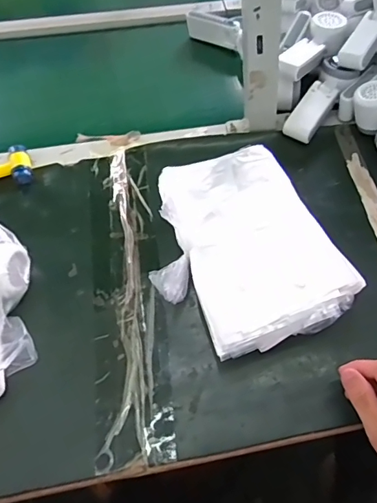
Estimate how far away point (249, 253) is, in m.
0.479
